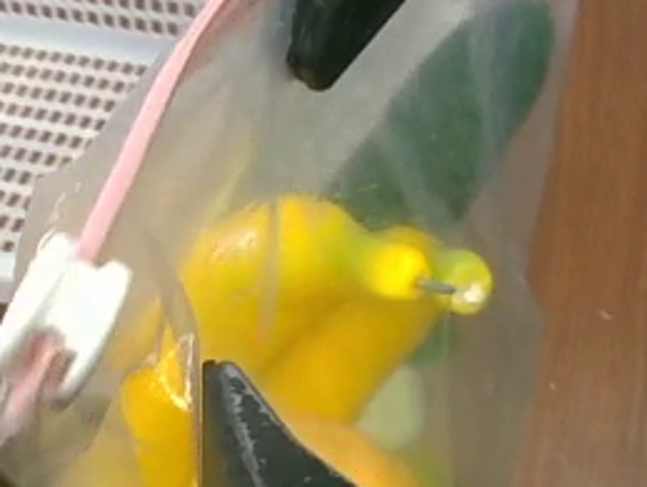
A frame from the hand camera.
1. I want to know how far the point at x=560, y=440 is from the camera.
0.456 metres
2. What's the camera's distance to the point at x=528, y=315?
0.485 metres
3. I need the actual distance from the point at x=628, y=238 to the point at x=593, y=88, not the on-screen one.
0.106 metres
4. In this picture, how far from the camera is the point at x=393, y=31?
0.215 metres
